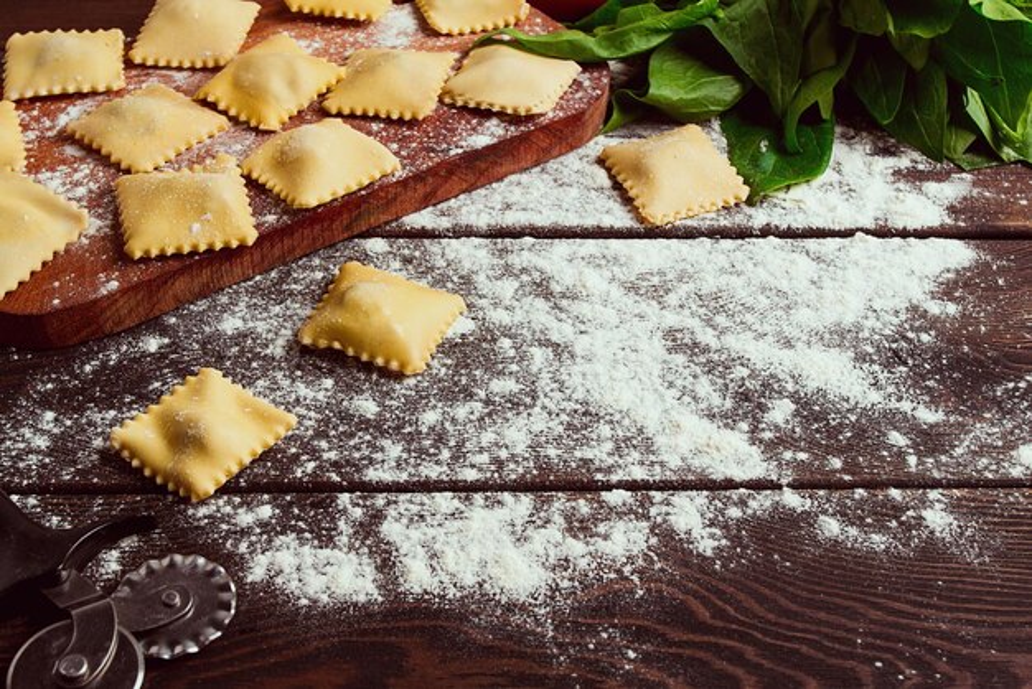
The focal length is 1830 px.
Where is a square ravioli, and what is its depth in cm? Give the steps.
Pixel: (201, 434)
Edges: (122, 455), (292, 414)
Size in pixels = √((292 − 122)² + (455 − 414)²) = 175 px
Physical size ≈ 5.6 cm
Depth = focal length × physical size ÷ size in pixels = 1830 × 5.6 ÷ 175 = 58.6 cm
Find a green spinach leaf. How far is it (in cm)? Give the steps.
Pixel: (815, 96)
Edges: (785, 145), (854, 40)
Size in pixels = √((854 − 785)² + (145 − 40)²) = 126 px
Physical size ≈ 4.9 cm
Depth = focal length × physical size ÷ size in pixels = 1830 × 4.9 ÷ 126 = 71.2 cm
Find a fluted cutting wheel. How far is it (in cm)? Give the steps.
Pixel: (200, 610)
Edges: (112, 595), (234, 609)
Size in pixels = √((234 − 112)² + (609 − 595)²) = 123 px
Physical size ≈ 3.7 cm
Depth = focal length × physical size ÷ size in pixels = 1830 × 3.7 ÷ 123 = 55.0 cm
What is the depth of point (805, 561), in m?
0.566
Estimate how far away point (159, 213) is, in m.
0.640
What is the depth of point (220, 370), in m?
0.620
